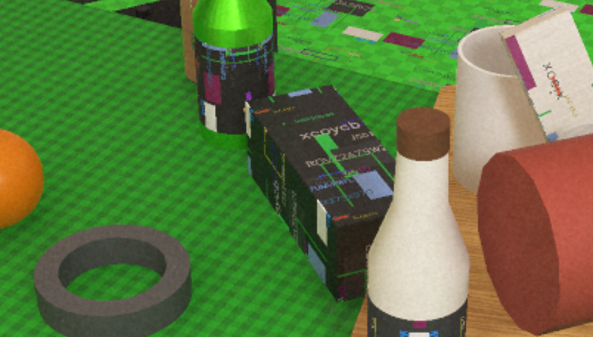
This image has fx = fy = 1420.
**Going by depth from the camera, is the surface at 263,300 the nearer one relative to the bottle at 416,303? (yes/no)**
No.

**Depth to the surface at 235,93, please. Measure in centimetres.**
Relative to the camera, the surface at 235,93 sits at a depth of 117.2 centimetres.

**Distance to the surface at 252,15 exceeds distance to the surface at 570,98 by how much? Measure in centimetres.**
Along the depth axis, the surface at 252,15 lies beyond the surface at 570,98 by 16.8 centimetres.

